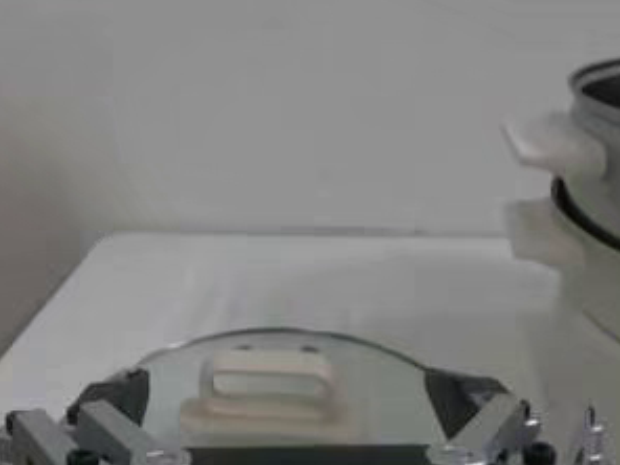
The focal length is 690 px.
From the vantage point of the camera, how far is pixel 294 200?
30.47 inches

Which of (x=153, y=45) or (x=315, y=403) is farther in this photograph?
(x=153, y=45)

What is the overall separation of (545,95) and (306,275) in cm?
30.2

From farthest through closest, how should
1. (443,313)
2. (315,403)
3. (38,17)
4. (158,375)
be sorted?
(38,17) → (443,313) → (158,375) → (315,403)

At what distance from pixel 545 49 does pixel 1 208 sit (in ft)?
2.078

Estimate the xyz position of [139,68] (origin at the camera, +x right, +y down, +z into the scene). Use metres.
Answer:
(-0.186, -0.178, 0.728)

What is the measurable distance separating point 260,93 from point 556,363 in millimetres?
408

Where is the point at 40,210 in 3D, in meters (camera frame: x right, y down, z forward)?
(-0.324, -0.026, 0.799)

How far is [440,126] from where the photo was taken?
0.732m

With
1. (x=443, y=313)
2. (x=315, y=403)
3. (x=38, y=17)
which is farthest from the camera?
(x=38, y=17)

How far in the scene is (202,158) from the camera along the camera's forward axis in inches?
30.02

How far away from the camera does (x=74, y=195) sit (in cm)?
78.9

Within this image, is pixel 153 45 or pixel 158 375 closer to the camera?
pixel 158 375

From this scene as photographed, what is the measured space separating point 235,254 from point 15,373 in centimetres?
27.1

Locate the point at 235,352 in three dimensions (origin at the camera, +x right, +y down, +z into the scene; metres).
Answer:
(-0.049, 0.076, 0.437)

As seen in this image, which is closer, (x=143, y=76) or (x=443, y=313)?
(x=443, y=313)

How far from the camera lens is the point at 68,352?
0.559m

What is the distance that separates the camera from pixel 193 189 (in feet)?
2.551

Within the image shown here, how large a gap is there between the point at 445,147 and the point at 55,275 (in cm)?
48.8

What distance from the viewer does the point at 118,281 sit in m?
0.676

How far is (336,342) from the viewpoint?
566 millimetres

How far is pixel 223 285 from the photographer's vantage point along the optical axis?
26.33 inches

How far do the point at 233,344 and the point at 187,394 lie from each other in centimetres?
7.4
